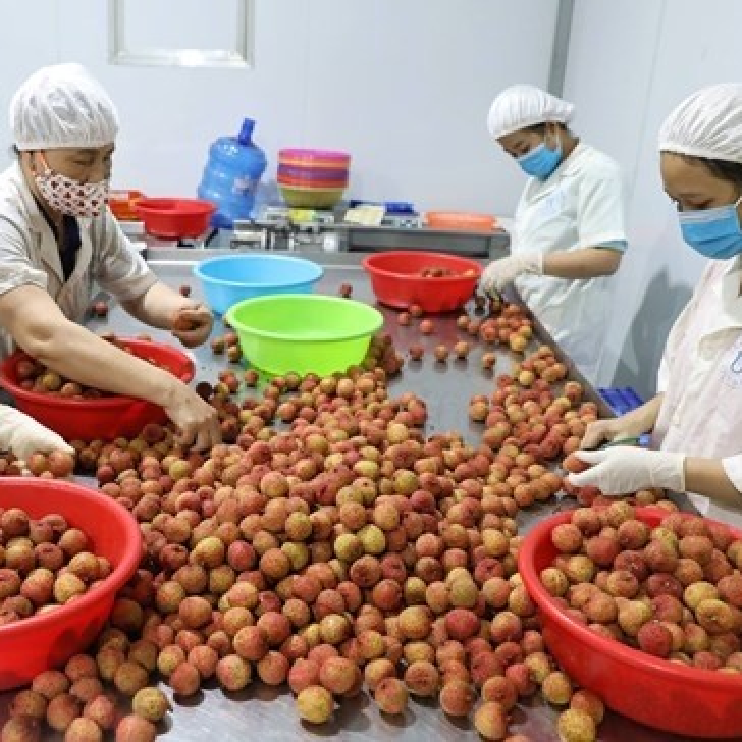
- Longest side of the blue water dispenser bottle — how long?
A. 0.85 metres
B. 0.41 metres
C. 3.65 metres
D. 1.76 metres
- B
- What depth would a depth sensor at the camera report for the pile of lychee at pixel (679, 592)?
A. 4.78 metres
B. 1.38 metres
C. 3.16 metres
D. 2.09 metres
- B
